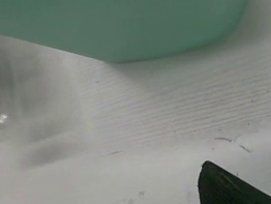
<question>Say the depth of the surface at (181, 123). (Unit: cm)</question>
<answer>42.1 centimetres.</answer>
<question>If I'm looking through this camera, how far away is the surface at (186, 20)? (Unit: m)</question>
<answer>0.310 metres.</answer>
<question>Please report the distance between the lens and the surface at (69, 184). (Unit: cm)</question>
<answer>45.4 centimetres.</answer>
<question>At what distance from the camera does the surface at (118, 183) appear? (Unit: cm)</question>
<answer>43.7 centimetres.</answer>
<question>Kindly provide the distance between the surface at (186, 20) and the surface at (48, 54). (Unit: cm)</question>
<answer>21.5 centimetres.</answer>
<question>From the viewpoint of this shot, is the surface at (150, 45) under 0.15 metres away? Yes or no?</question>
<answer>No.</answer>
